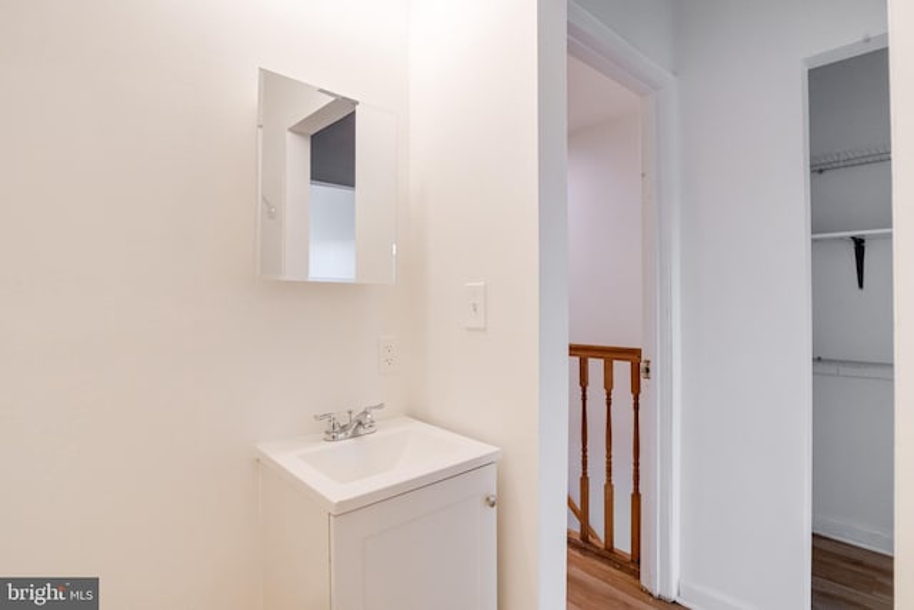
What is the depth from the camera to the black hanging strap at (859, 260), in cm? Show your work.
Opposite edges: (854, 236), (862, 290)
Physical span across the view ≈ 27.8 cm
Span in the image = √((862 - 854)² + (290 - 236)²) = 55 px
Focal length ≈ 450 px
Depth = focal length · physical span / span in the image = 450 · 27.8 / 55 = 227.5 cm
